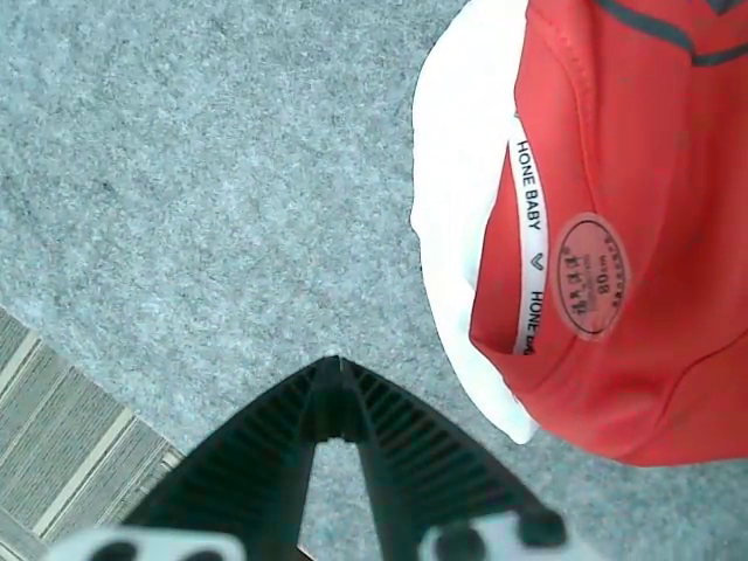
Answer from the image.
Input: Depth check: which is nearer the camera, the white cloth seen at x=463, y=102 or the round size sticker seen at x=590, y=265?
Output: the round size sticker
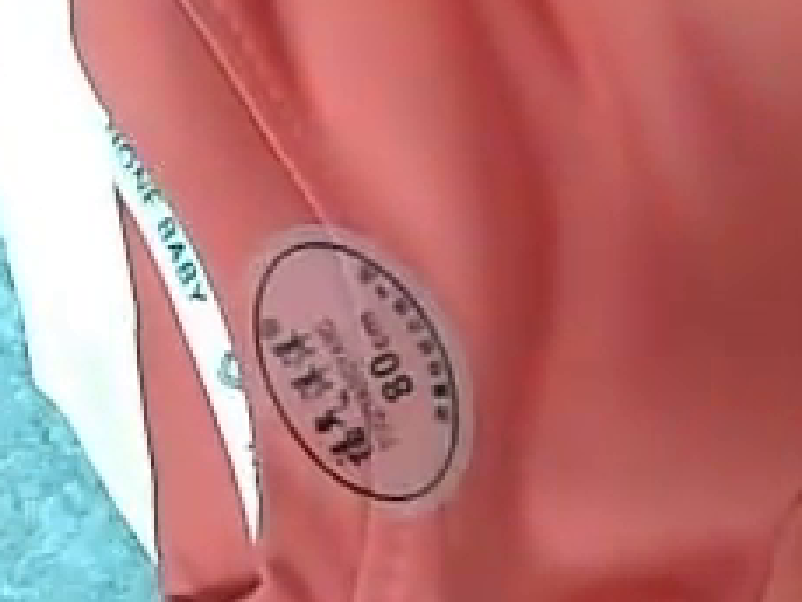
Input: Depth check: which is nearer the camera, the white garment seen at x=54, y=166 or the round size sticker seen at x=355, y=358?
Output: the round size sticker
